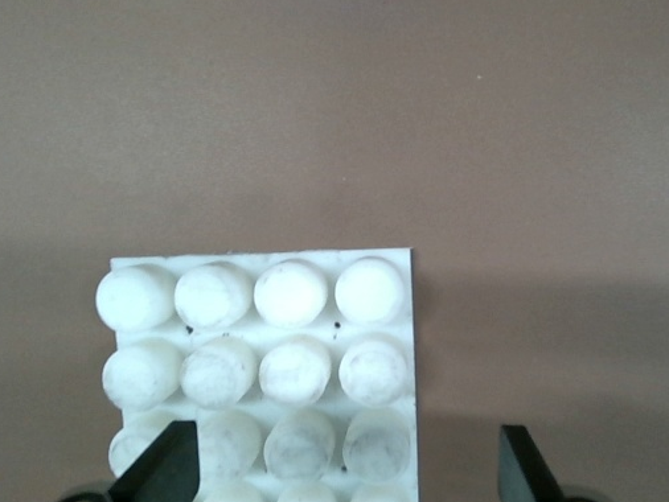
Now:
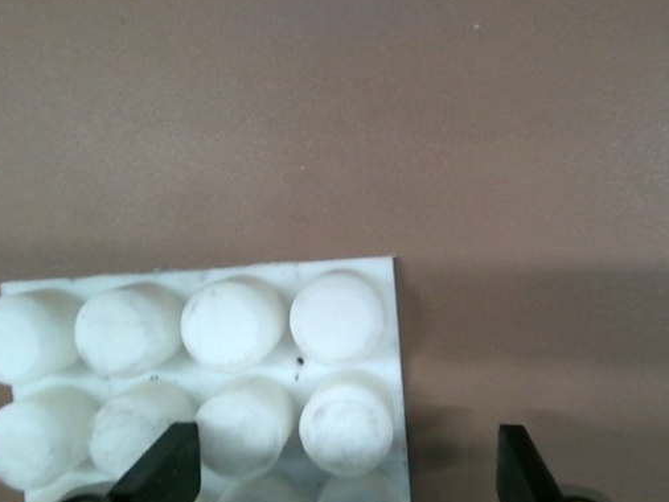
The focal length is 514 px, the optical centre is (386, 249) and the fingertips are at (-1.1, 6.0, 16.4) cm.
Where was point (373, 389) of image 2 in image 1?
[394, 345]
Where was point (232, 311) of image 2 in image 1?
[293, 283]
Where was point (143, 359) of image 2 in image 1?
[226, 317]
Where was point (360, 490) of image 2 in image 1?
[382, 418]
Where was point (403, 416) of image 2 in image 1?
[414, 368]
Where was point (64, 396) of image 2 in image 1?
[160, 345]
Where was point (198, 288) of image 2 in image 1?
[266, 267]
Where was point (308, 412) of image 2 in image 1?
[346, 359]
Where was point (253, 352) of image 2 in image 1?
[307, 315]
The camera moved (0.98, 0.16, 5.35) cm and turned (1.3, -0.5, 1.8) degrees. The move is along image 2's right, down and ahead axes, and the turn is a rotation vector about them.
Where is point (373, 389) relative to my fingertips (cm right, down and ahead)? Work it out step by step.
In image 1: (394, 345)
Lens distortion: small
With the camera's turn undone = (394, 345) rotated by (-1.3, 0.5, -1.8) degrees = (402, 357)
Disparity in y = 357 − 389 = -32 px
Pixels from centre = 357 − 249 = 108 px
Depth = (focal length × move down − pixels from centre × move ahead) ÷ disparity = (514 × 0.16 − 108 × 5.35) ÷ (-32) = (82.24 − 577.8) ÷ (-32) = -495.56 ÷ (-32) = 15.5 cm
Right of the camera = (x − centre x) × depth ÷ focal length = (373 − 386) × 15.5 ÷ 514 = -0.4 cm
Down from the camera = (y − centre y) × depth ÷ focal length = (389 − 249) × 15.5 ÷ 514 = 4.2 cm
Offset = (right, down, depth) − fingertips = (-0.4, 4.2, 15.5) − (-1.1, 6.0, 16.4) = (0.7, -1.8, -0.9) cm
Would closing now pinch that exact spot? no
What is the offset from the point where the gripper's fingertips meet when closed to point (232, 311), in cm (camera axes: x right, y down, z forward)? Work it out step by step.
In image 1: (293, 283)
Lens distortion: small
With the camera's turn undone = (293, 283) rotated by (-1.3, 0.5, -1.8) degrees = (299, 298)
Disparity in x = 299 − 232 = 67 px
Pixels from centre = 299 − 386 = -87 px
Depth = (focal length × move right − pixels from centre × move ahead) ÷ disparity = (514 × 0.98 − (-87) × 5.35) ÷ 67 = (503.72 − (-465.45)) ÷ 67 = 969.17 ÷ 67 = 14.5 cm
Right of the camera = (x − centre x) × depth ÷ focal length = (232 − 386) × 14.5 ÷ 514 = -4.3 cm
Down from the camera = (y − centre y) × depth ÷ focal length = (311 − 249) × 14.5 ÷ 514 = 1.7 cm
Offset = (right, down, depth) − fingertips = (-4.3, 1.7, 14.5) − (-1.1, 6.0, 16.4) = (-3.2, -4.3, -1.9) cm
Would closing now pinch that exact spot? no
